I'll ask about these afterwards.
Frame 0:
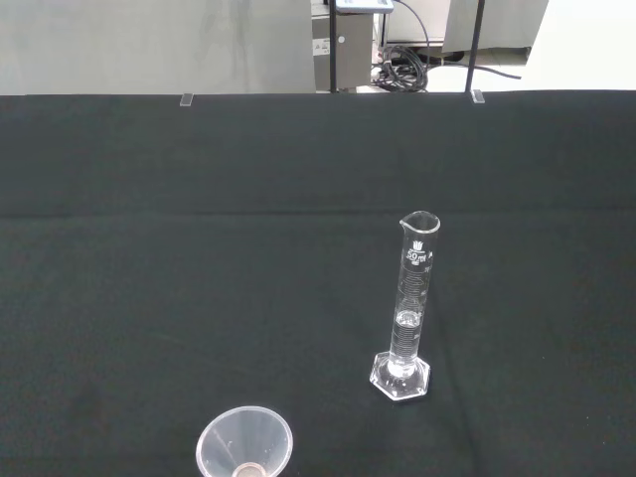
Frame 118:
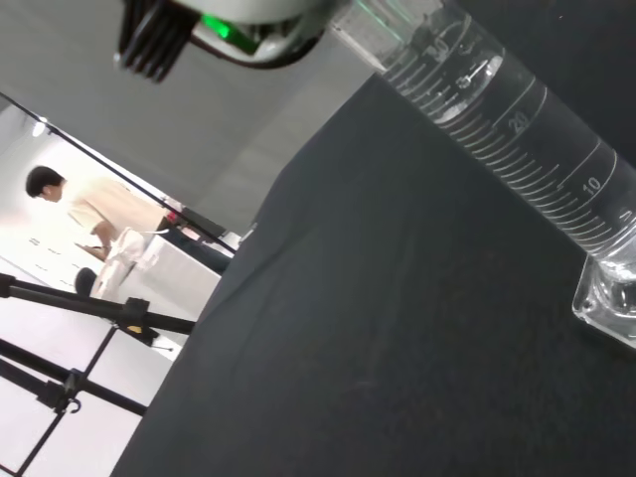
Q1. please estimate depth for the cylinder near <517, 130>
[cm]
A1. 16

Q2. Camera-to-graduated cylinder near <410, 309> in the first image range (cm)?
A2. 53

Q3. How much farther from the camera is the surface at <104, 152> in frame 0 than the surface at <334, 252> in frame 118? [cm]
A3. 42

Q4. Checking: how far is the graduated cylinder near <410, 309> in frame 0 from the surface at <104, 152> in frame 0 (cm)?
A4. 58

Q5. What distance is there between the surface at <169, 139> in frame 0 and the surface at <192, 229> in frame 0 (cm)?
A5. 23

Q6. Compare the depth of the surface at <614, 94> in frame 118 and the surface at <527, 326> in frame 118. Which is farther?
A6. surface at <614, 94> in frame 118

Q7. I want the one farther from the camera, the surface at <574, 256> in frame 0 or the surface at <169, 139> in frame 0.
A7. surface at <169, 139> in frame 0

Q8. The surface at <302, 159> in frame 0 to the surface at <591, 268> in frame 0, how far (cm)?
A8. 42

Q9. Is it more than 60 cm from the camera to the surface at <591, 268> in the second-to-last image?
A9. Yes

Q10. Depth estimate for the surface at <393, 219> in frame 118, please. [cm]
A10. 42

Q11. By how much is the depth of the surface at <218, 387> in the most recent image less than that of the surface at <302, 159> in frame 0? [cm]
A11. 37

